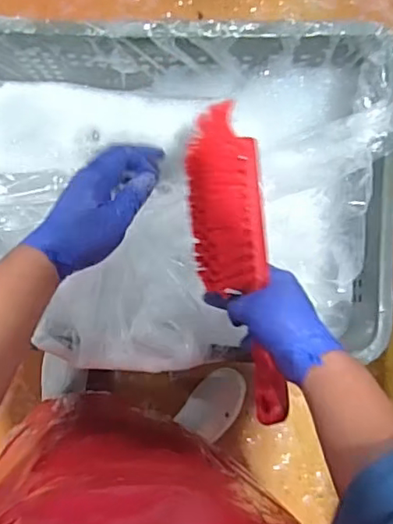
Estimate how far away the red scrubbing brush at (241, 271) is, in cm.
52.1
